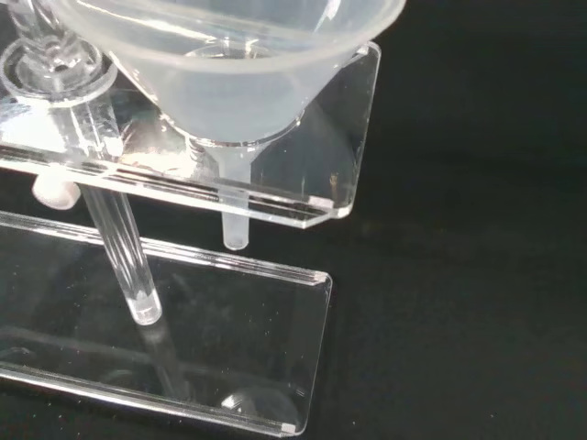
How far away does the translucent funnel at (229, 64) sit from the point where this was shot, in m? 0.114
From the camera's point of view, is pixel (135, 128) more than 0.4 m away? No.
Guess how far pixel (359, 45) is from the lens. Report lengths in m. 0.127
Based on this photo, what's the distance between pixel (359, 45) and the translucent funnel at (229, 64), in m? 0.031
What's the depth to pixel (292, 172), in m? 0.157
camera to pixel (378, 18) distance pls
Report lengths in m. 0.132
Which one is farther, camera-wise: pixel (327, 335) or pixel (428, 72)? pixel (428, 72)
the depth at pixel (560, 150), in m? 0.417
